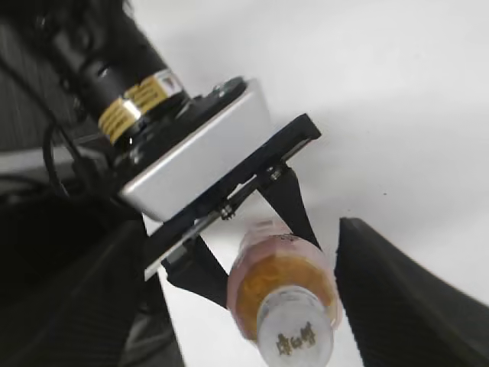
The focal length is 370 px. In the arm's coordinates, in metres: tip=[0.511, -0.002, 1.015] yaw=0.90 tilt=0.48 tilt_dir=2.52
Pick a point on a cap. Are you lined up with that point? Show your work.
Cap: pixel (296, 334)
Spot straight below the gripper: (245, 208)
Error right in the image ≈ 0.020 m
Error up in the image ≈ -0.036 m
Image right, in the arm's axes = (cos(yaw), sin(yaw)) = (cos(0.90), sin(0.90)) = (0.622, 0.783)
Image up, in the arm's axes = (-sin(yaw), cos(yaw)) = (-0.783, 0.622)
Move = error right · image right + error up · image up = 0.020 · (0.622, 0.783) + (-0.036) · (-0.783, 0.622) = (0.041, -0.007) m
Goal = tip + move = (0.511, -0.002) + (0.041, -0.007) = (0.552, -0.009) m
Distance to move = √(0.041² + (-0.007)²) = 0.042 m
Lined up (within 0.02 m)? 0.042 ≥ 0.02, so no
